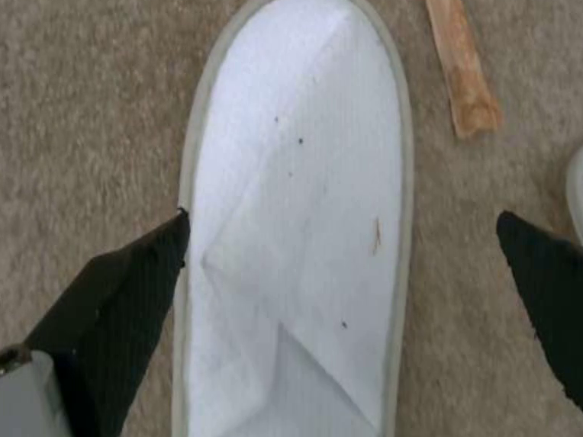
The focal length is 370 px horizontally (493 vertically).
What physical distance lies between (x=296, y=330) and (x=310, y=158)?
5.4cm

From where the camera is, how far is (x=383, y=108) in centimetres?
16.8

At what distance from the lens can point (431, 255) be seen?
0.573 feet

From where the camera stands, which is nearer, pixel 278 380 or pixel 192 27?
pixel 278 380

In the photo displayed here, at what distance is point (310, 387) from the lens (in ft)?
0.48

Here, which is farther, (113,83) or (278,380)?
(113,83)

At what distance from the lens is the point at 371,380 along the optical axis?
152mm

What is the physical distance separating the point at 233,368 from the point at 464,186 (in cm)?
13.2

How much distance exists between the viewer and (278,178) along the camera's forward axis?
150 mm

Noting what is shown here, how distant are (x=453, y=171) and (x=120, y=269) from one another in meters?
0.16

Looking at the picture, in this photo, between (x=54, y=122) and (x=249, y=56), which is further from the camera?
(x=54, y=122)

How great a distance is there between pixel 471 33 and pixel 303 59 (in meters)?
0.10

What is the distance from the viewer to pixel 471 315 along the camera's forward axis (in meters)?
0.17

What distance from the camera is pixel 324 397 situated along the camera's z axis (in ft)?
0.48

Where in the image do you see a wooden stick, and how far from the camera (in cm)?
[455,52], 18.9 cm

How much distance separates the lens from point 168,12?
204 mm

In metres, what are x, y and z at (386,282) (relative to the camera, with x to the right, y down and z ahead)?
(0.043, 0.022, 0.161)

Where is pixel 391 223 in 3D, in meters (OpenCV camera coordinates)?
(0.046, 0.002, 0.165)
